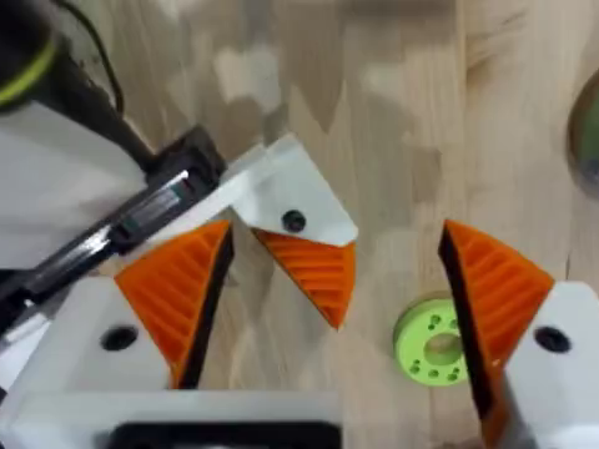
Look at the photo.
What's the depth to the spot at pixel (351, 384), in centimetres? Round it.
47 centimetres
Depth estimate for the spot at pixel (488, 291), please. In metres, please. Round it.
0.14 metres
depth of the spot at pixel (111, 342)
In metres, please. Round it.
0.12 metres
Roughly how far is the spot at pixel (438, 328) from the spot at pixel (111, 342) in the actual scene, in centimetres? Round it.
35 centimetres
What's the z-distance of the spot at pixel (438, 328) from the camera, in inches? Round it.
16 inches
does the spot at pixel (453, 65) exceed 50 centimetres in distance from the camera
no
